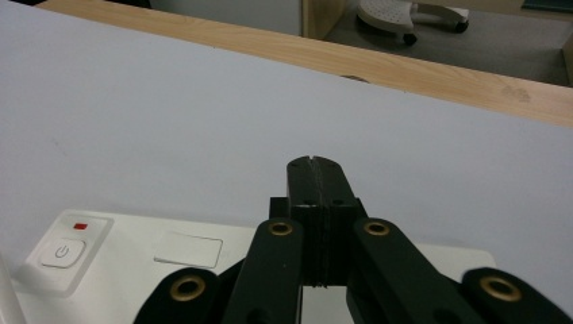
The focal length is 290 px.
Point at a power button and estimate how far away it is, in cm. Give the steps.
Location: (62, 253)
Opposite edges: (42, 253), (80, 253)
Span in pixels = 80 - 42 = 38 px
Real span: about 1.8 cm
Depth = focal length * real span / span in pixels = 290 * 1.8 / 38 = 13.7 cm
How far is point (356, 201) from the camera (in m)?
0.079
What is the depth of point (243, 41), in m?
0.368
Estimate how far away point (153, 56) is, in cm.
31.1
